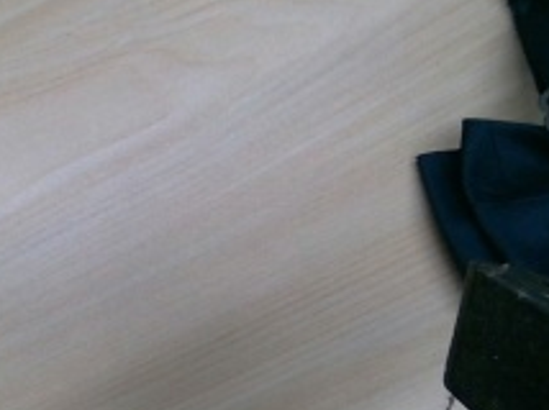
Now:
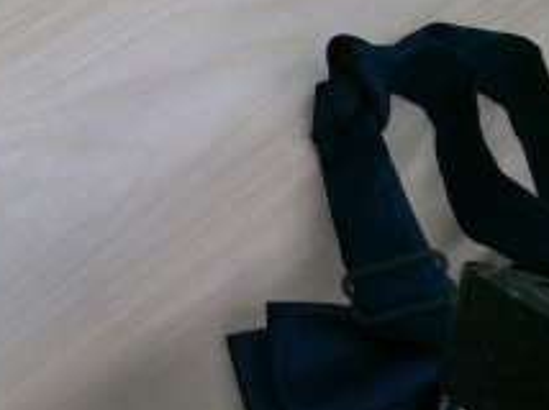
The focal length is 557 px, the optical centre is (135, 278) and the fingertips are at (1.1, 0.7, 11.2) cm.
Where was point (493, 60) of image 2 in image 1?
out of view
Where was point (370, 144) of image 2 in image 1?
out of view
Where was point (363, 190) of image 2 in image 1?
out of view
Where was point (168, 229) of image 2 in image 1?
[370, 68]
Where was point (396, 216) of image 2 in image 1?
out of view
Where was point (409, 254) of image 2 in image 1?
out of view
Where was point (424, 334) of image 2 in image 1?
out of view
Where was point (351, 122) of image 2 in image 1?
out of view
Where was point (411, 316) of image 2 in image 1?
out of view
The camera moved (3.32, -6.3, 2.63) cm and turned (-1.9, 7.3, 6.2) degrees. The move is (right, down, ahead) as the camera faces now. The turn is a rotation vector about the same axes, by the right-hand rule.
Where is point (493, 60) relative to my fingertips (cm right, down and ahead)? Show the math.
Same point in image 1: out of view, so can't triangulate
Depth by eye ≈ 14.8 cm
Right of the camera = (x - centre x) · depth / focal length = (493 - 135) · 14.8 / 557 = 9.5 cm
Down from the camera = (y - centre y) · depth / focal length = (60 - 278) · 14.8 / 557 = -5.8 cm
From the fingertips = (right, down, depth) - fingertips = (9.5, -5.8, 14.8) - (1.1, 0.7, 11.2) = (8.4, -6.5, 3.6) cm
Would the fingertips close on that exact spot? no
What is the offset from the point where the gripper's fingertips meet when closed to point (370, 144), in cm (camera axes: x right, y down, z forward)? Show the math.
Same point in image 1: out of view, so can't triangulate
Depth by eye ≈ 13.4 cm
Right of the camera = (x - centre x) · depth / focal length = (370 - 135) · 13.4 / 557 = 5.7 cm
Down from the camera = (y - centre y) · depth / focal length = (144 - 278) · 13.4 / 557 = -3.2 cm
From the fingertips = (right, down, depth) - fingertips = (5.7, -3.2, 13.4) - (1.1, 0.7, 11.2) = (4.6, -3.9, 2.2) cm
Would the fingertips close on that exact spot? no
